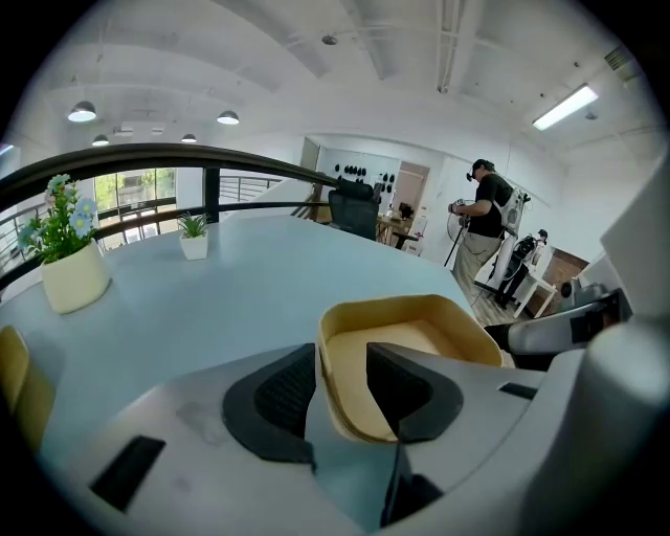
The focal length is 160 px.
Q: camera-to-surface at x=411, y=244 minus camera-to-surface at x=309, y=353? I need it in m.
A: 3.37 m
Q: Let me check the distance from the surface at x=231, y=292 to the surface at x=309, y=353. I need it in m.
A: 0.18 m
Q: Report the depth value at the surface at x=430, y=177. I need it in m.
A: 3.33 m
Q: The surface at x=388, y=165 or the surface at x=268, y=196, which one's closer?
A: the surface at x=268, y=196
